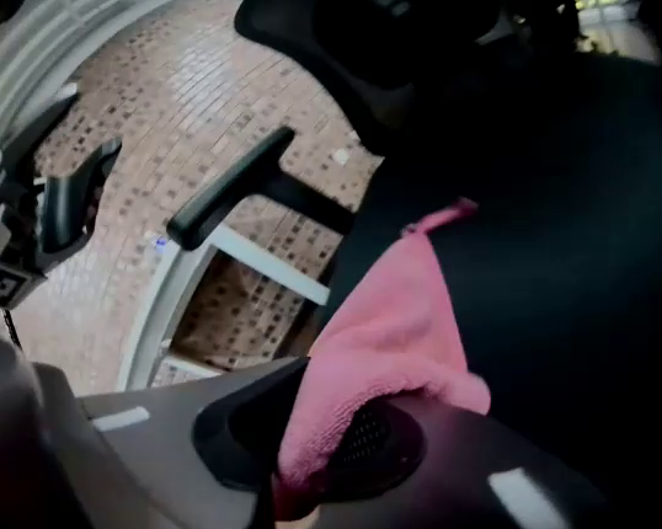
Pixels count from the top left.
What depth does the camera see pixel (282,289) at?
105.7 cm.

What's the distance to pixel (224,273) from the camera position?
88.9 cm.

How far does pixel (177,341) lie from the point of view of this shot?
79.2 cm.

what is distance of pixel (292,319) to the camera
110.5 cm.

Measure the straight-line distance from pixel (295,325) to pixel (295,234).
56.5 cm.

